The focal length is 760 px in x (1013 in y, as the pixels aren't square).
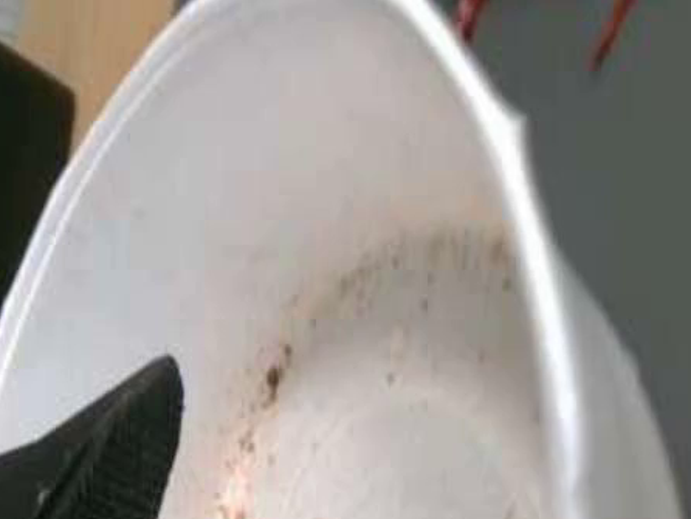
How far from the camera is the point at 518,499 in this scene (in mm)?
213

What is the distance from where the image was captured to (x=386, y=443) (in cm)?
25.1

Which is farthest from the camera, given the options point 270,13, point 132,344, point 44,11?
point 44,11

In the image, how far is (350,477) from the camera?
258mm

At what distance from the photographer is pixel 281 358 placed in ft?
0.911

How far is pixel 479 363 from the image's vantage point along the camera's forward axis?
8.99 inches

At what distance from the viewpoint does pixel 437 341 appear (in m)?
0.240

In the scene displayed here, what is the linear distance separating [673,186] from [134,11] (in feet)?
1.177

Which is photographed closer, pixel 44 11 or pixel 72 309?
pixel 72 309

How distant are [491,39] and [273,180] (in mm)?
87

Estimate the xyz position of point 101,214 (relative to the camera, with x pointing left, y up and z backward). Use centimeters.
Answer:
(7.8, 1.1, -25.6)

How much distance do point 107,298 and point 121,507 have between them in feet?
0.557

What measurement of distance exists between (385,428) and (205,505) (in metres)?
0.077

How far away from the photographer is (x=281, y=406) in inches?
11.00

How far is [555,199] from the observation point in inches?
9.17

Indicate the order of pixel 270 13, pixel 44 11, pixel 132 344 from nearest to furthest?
pixel 270 13, pixel 132 344, pixel 44 11

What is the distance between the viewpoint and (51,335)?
0.871 ft

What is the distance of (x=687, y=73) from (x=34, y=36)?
0.502 m

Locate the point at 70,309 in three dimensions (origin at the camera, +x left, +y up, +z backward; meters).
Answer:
(0.091, -0.013, -0.265)

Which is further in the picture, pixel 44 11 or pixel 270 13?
pixel 44 11

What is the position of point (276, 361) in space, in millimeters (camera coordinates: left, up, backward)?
(24, -28, -278)

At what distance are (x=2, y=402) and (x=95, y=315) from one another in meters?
0.036
